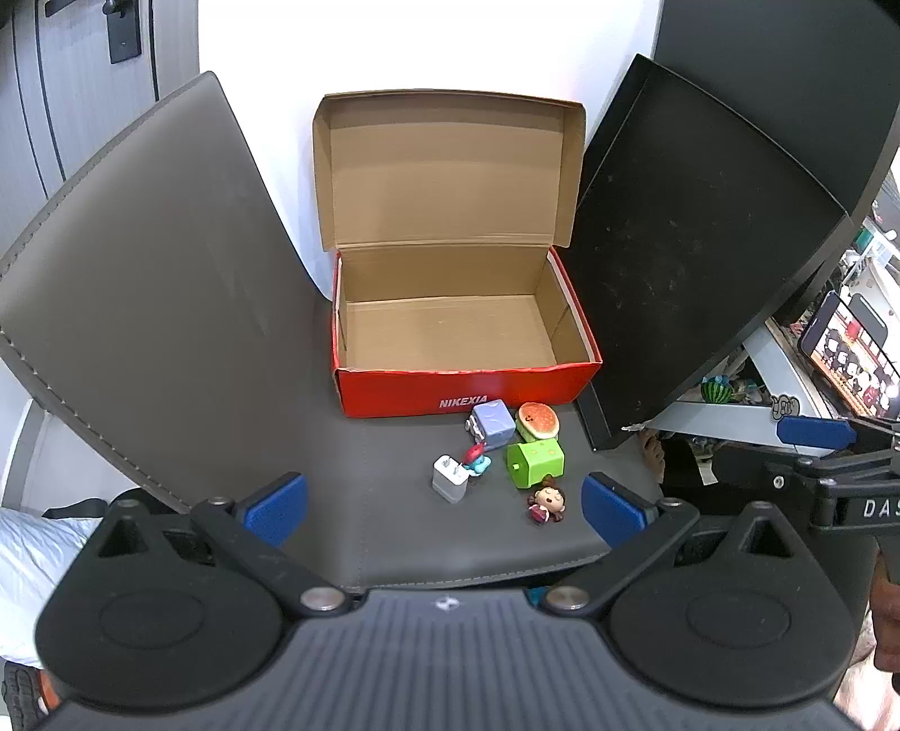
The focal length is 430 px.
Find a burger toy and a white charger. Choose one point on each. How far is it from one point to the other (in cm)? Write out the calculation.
Burger toy: pixel (538, 421), depth: about 60.2 cm
White charger: pixel (449, 478), depth: about 52.9 cm
Offset in the image plane: about 14.6 cm
Depth offset = 60.2 - 52.9 = 7.3 cm
Total distance = sqrt(offset in the image plane^2 + depth offset^2) = sqrt(14.6^2 + 7.3^2) = 16.3 cm
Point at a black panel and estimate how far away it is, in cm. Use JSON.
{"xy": [674, 253], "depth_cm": 48.6}
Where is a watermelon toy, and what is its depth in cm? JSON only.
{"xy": [715, 389], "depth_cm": 47.5}
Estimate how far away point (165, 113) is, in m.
0.245
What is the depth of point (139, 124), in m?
0.212
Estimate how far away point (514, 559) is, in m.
0.519
